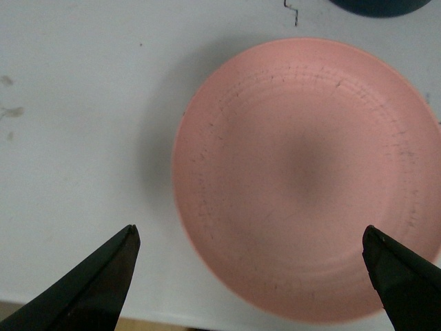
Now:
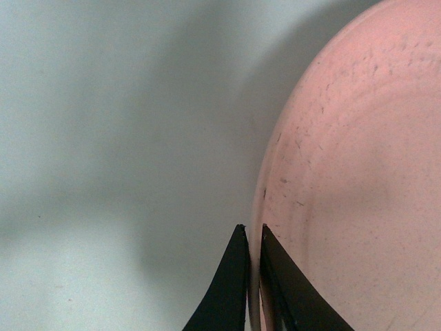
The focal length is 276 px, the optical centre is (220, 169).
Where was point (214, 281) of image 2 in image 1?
on the gripper
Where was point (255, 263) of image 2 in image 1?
on the gripper
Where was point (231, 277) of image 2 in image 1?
on the gripper
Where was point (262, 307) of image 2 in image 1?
on the gripper
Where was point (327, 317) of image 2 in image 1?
on the gripper
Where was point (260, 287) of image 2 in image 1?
on the gripper
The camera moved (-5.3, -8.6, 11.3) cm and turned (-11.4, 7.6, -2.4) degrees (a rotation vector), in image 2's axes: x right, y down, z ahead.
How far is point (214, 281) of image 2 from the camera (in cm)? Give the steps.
In image 1: it moves with the camera, so can't triangulate
Depth by eye ≈ 7.2 cm
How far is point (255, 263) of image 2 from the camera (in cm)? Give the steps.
In image 1: it moves with the camera, so can't triangulate
Depth by eye ≈ 9.0 cm
